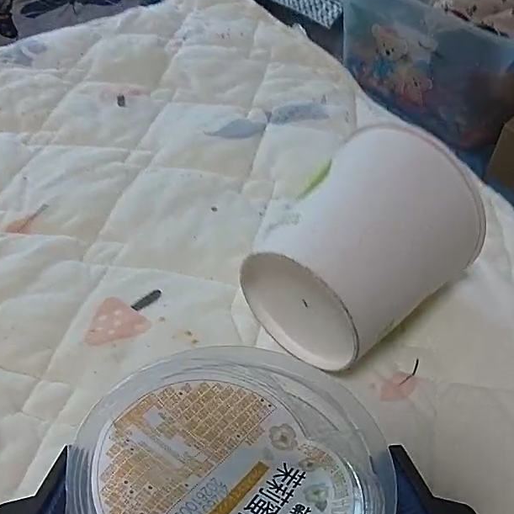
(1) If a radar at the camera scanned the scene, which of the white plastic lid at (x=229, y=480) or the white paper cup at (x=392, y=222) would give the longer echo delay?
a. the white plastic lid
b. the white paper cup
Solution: b
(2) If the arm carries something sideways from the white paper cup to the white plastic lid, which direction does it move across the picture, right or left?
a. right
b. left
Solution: b
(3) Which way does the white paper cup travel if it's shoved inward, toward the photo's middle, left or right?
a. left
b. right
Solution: a
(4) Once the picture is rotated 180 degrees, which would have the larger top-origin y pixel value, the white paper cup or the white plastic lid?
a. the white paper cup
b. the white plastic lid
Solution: a
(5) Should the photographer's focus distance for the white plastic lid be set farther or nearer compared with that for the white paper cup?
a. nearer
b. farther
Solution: a
